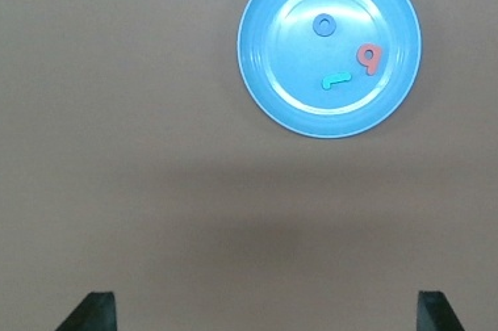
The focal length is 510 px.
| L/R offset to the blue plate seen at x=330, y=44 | 1.7 inches to the right |
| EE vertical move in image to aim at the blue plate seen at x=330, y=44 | Up |
